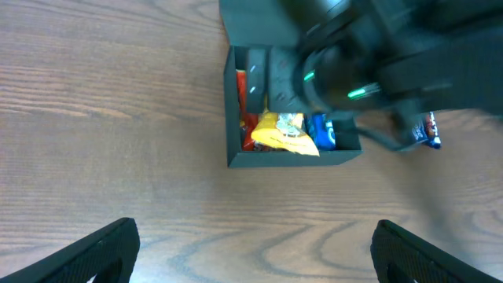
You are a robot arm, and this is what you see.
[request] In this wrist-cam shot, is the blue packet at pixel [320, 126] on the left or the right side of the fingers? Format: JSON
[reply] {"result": "right"}
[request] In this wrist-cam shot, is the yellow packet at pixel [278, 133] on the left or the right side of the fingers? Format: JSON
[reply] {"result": "right"}
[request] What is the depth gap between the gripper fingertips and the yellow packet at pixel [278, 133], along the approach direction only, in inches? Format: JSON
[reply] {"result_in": 9.6}
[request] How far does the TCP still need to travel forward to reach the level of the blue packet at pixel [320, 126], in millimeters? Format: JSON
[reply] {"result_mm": 329}
